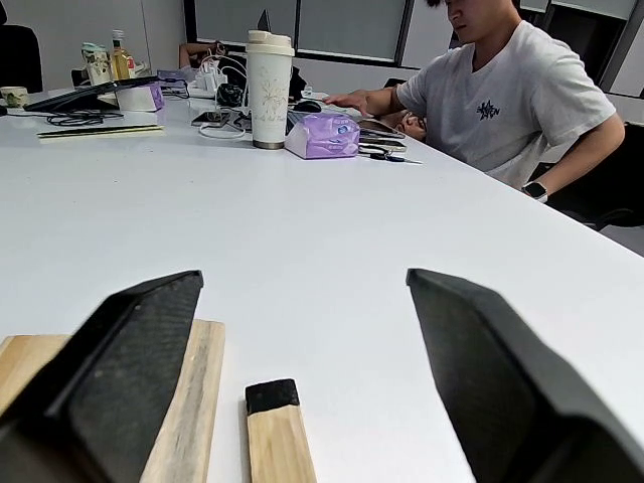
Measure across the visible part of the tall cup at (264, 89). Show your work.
Physical size ≈ 6.7 cm
Endpoints: (250, 88), (288, 92)
Size in the image = √((288 − 250)² + (92 − 88)²) = 38 px
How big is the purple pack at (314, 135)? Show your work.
Physical size ≈ 13.1 cm
Endpoints: (288, 135), (358, 135)
Size in the image = 358 − 288 = 70 px
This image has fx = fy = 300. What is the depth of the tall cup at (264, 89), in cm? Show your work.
Distance = focal length × physical size ÷ size in the image = 300 × 6.7 ÷ 38 = 52.9 cm
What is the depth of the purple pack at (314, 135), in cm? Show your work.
Distance = focal length × physical size ÷ size in the image = 300 × 13.1 ÷ 70 = 56.1 cm
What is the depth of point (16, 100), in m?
0.678
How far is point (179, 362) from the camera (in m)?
0.086
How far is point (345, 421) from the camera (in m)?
0.151
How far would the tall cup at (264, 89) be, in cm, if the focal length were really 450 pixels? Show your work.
Distance = focal length × physical size ÷ size in the image = 450 × 6.7 ÷ 38 = 79.3 cm
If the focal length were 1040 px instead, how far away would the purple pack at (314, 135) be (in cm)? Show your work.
Distance = focal length × physical size ÷ size in the image = 1040 × 13.1 ÷ 70 = 194.6 cm
